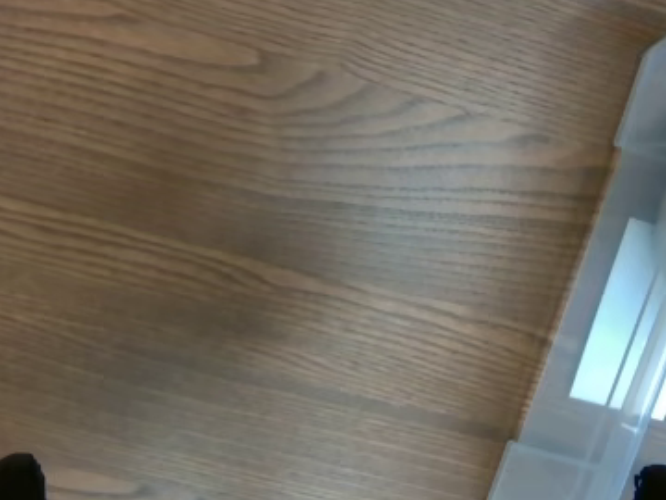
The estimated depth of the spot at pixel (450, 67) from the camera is 373 mm.
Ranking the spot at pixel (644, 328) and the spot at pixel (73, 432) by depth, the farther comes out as the spot at pixel (73, 432).
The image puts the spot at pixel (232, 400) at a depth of 386 mm.
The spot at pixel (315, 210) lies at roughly 376 mm from the camera.
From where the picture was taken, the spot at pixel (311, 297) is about 382 mm away.
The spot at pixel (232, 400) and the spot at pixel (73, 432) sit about 104 mm from each other.
